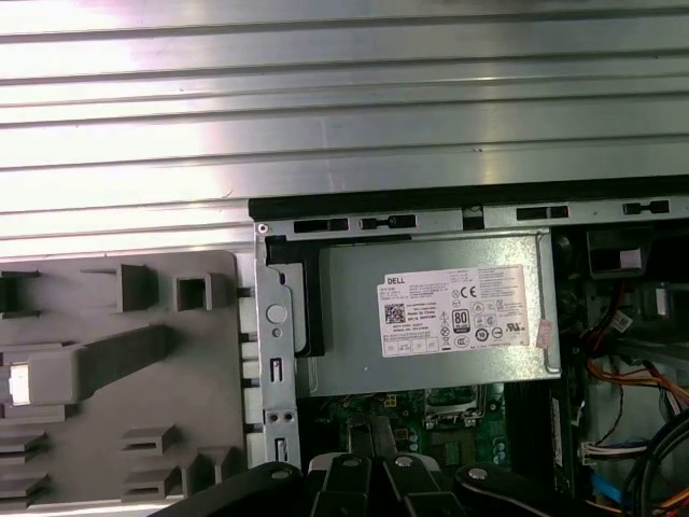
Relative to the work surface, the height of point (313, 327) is 168 millimeters.
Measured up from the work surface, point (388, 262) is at 157 millimeters.
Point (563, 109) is 0 millimeters above the work surface.
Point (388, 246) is 157 millimeters above the work surface.
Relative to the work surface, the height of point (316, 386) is 155 millimeters.
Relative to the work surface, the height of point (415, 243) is 157 millimeters.
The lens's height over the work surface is 376 millimeters.
